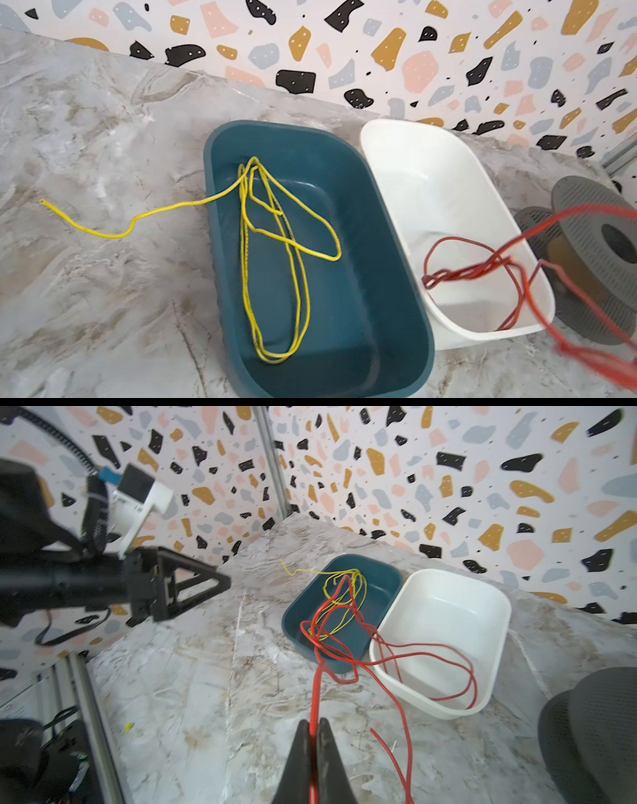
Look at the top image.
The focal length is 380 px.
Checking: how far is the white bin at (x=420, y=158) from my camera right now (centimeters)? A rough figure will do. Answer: around 50 centimeters
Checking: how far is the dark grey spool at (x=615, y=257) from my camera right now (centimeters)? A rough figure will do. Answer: around 47 centimeters
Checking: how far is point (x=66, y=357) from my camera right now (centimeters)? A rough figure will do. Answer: around 24 centimeters
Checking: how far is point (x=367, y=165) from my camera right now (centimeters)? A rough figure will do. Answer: around 38 centimeters
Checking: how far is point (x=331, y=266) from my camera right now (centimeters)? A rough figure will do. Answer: around 37 centimeters
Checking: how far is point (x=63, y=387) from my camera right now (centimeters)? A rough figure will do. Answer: around 23 centimeters
